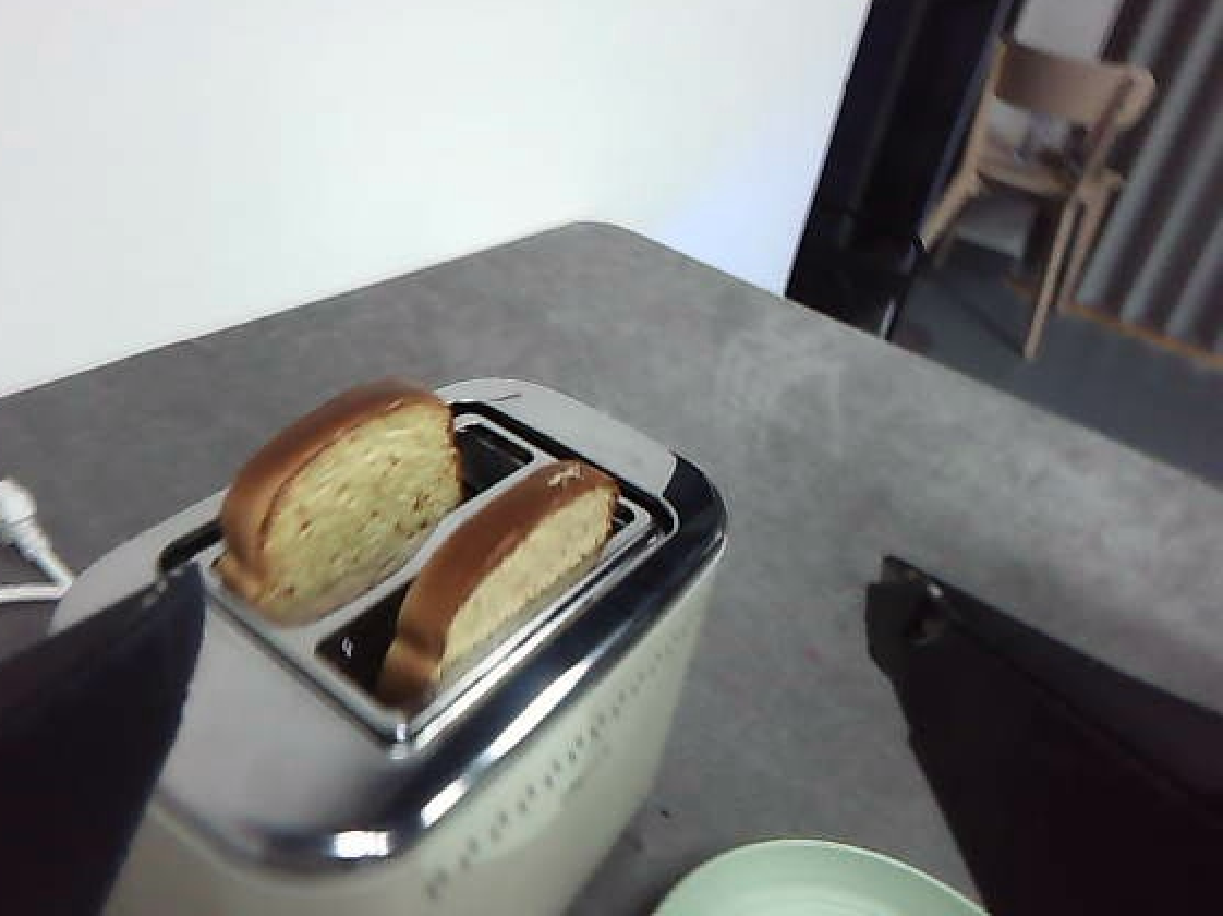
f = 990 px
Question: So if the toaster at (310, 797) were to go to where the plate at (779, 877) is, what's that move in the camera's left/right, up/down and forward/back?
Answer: Right 17.3 cm, then down 11.1 cm, then forward 18.2 cm

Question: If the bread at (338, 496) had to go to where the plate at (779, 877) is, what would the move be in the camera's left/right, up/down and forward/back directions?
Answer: Right 18.2 cm, then down 18.6 cm, then forward 10.2 cm

